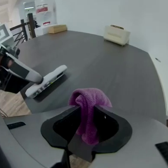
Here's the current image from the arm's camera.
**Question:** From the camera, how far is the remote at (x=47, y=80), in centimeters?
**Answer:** 16.0 cm

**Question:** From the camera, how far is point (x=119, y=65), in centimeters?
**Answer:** 27.0 cm

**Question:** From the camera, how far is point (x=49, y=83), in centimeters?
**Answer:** 17.1 cm

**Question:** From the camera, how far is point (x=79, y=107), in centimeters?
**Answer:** 10.2 cm

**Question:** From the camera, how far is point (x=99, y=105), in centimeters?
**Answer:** 10.3 cm

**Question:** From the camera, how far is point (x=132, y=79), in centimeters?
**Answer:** 22.2 cm

